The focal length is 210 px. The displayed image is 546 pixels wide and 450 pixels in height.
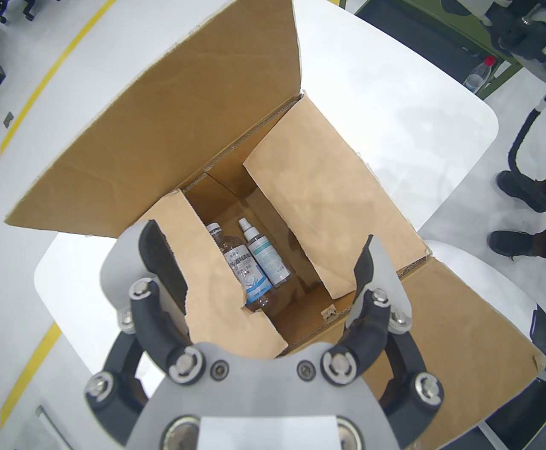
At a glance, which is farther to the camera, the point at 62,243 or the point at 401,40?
the point at 401,40

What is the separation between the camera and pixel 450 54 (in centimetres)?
77.4

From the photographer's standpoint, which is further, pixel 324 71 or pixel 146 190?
pixel 324 71

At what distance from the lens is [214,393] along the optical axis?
0.174 ft

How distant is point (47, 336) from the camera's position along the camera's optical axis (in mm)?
1159

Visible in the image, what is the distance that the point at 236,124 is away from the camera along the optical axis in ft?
0.718

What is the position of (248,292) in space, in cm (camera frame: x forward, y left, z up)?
(33.0, 2.7, -10.5)

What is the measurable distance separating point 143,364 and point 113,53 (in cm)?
179.5

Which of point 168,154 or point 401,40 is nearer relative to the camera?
point 168,154

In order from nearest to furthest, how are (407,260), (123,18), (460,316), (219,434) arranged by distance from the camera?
(219,434) → (460,316) → (407,260) → (123,18)

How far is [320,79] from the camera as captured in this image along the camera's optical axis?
40.3cm

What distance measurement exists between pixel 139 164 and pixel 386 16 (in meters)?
1.334

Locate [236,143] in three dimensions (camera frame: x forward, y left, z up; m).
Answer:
(0.248, 0.035, 0.102)

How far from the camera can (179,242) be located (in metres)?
0.248

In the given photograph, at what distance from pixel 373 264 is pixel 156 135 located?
0.189m

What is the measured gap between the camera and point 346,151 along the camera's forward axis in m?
0.229

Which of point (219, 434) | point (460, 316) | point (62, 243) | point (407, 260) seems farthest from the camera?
point (62, 243)

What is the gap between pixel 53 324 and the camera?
45.57 inches

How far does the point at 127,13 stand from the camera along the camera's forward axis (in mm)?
1233

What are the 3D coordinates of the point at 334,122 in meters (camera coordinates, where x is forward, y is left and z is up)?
(0.394, -0.135, 0.206)

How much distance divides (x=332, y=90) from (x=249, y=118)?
278 millimetres

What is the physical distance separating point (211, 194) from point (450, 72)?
1132 mm

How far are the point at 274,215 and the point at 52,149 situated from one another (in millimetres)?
1736
